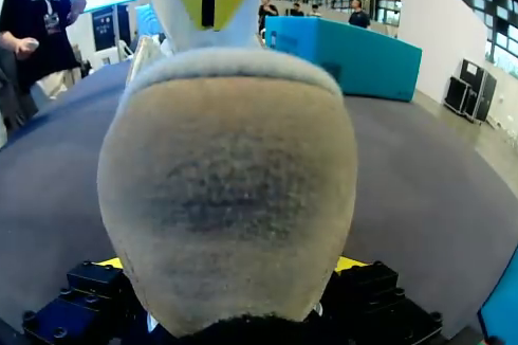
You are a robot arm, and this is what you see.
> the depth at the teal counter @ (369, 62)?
336 millimeters
